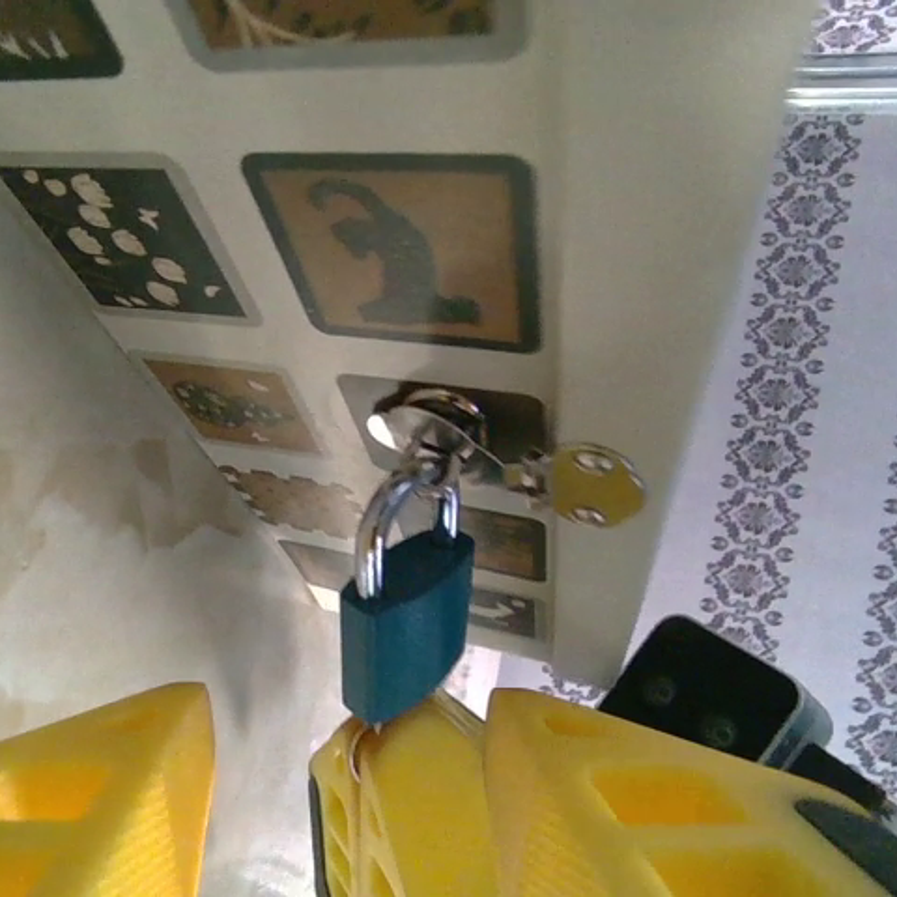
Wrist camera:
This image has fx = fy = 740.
> how far do I still have to push forward to be even with the blue padlock at pixel x=406, y=598
0.7 inches
> How far apart sideways are the gripper tips and the blue padlock at pixel x=406, y=598, and in what direction?
right by 0.3 inches
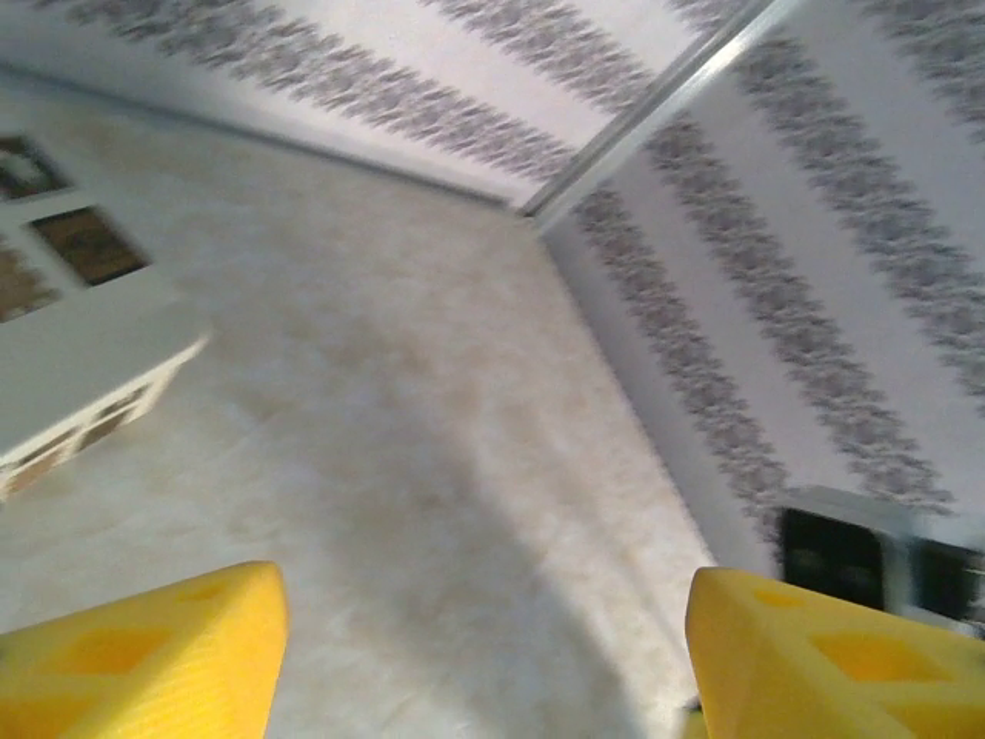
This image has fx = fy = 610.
> how far do I still have to push forward to be even with the cream tiled box at pixel x=97, y=331
7.0 inches
> How far apart sideways are the gripper tips and the cream tiled box at pixel x=97, y=331, and in what direction?
left by 6.8 inches
